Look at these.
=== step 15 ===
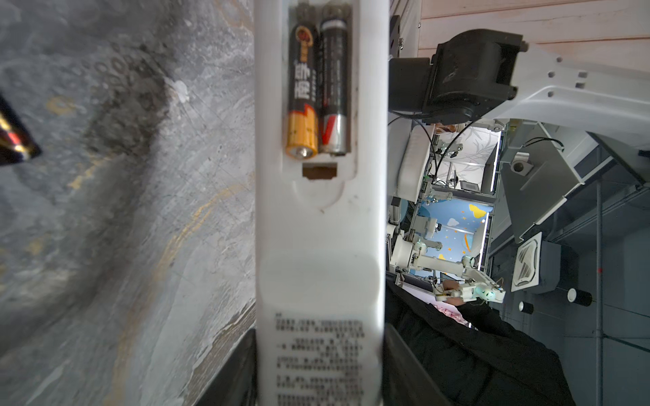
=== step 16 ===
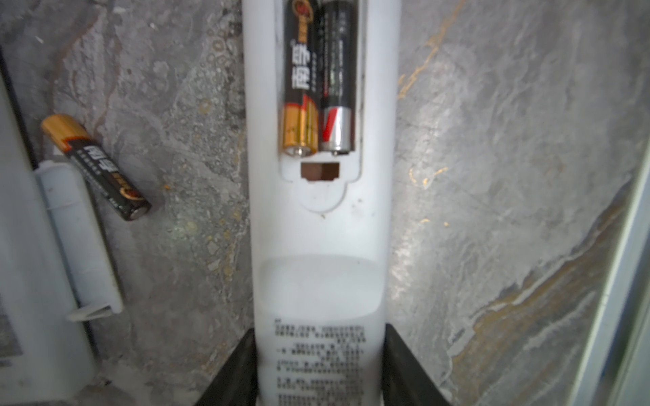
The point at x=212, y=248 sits 95 mm from the camera.
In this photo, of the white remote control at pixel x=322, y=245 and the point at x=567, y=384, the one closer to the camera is the white remote control at pixel x=322, y=245.
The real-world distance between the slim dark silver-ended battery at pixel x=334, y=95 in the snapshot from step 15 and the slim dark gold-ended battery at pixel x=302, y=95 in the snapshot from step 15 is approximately 11 mm.
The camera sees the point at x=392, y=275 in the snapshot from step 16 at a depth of 94 mm.
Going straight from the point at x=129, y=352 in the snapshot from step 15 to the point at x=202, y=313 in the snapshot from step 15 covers 38 mm.
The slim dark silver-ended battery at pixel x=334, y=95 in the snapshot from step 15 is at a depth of 75 mm.
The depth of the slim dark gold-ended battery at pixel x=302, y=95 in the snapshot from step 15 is 74 mm.
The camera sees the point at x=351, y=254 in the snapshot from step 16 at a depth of 74 mm.
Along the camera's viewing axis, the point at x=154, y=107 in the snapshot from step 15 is 90 mm out.
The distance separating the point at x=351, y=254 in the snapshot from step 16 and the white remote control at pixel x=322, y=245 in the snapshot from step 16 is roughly 10 mm.
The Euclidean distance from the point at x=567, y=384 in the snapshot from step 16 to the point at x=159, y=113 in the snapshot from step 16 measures 200 mm.
